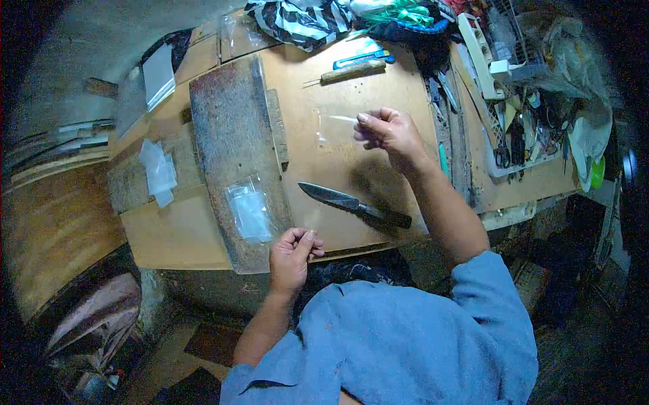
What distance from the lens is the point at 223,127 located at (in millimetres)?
377

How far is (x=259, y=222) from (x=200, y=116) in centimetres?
26.9

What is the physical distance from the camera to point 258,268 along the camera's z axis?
18.14 inches

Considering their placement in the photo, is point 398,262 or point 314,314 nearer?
point 314,314

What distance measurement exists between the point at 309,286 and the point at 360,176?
276 mm

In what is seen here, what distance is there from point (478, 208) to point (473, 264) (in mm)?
235

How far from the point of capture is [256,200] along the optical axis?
1.334ft

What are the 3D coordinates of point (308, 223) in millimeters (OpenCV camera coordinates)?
(-22, 47, 464)

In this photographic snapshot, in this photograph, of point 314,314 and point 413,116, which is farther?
point 413,116

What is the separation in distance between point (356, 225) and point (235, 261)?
0.297 meters

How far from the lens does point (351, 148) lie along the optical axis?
1.369ft

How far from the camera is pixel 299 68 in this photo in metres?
0.397

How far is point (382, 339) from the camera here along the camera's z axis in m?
0.210

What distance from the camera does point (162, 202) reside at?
17.66 inches

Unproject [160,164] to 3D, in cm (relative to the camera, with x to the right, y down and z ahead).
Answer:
(-40.3, -9.7, 41.5)

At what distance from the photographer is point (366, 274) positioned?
428mm

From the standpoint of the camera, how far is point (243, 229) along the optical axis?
0.426 m

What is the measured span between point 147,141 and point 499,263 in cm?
84.1

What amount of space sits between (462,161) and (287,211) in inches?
16.74

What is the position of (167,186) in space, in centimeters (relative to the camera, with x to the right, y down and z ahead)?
(-38.8, -4.0, 43.2)
